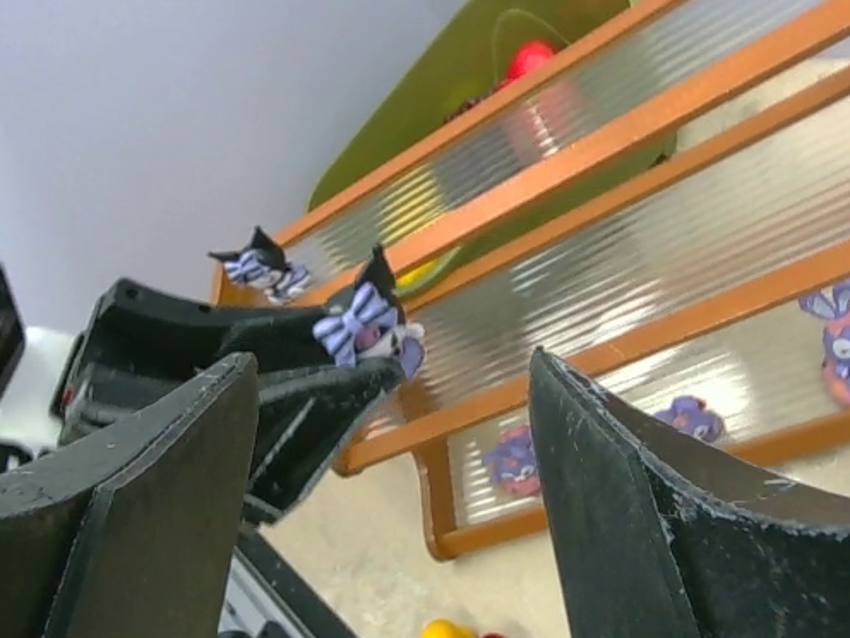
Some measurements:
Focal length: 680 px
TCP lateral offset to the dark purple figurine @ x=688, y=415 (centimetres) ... right 22.1
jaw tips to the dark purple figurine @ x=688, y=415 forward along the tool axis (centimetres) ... 16.6
